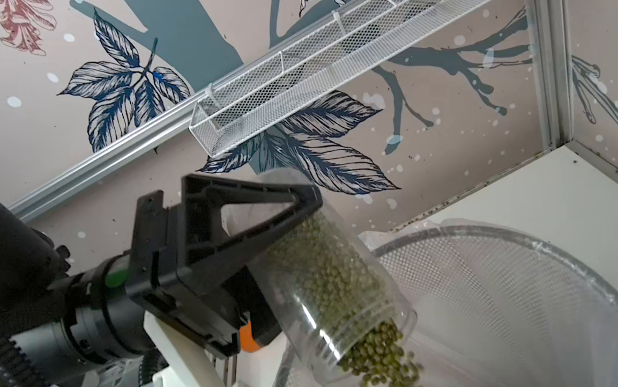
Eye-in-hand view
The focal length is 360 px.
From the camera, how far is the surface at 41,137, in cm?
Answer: 61.1
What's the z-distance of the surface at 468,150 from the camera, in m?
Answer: 0.688
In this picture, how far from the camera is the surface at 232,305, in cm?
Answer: 22.8
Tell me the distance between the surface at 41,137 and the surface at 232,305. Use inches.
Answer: 21.6
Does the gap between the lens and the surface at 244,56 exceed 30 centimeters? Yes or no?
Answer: yes
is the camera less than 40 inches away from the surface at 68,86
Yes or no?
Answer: yes
